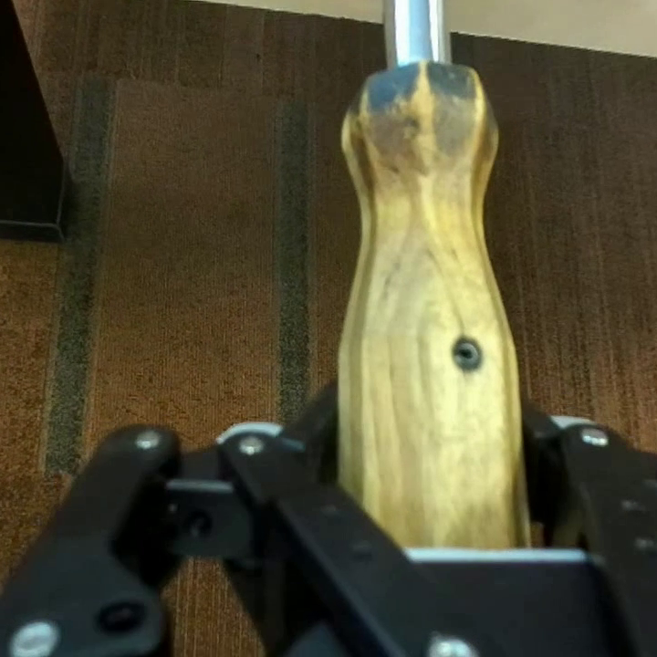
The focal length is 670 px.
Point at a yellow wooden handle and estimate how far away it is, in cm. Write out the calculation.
Pixel: (421, 392)
Edges: (346, 313), (501, 301)
Apparent size = √((501 − 346)² + (313 − 301)²) = 155 px
True size ≈ 3.2 cm
Depth = focal length × true size / apparent size = 670 × 3.2 / 155 = 13.8 cm
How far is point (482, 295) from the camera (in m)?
0.137
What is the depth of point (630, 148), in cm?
119.3
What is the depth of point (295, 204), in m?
1.089
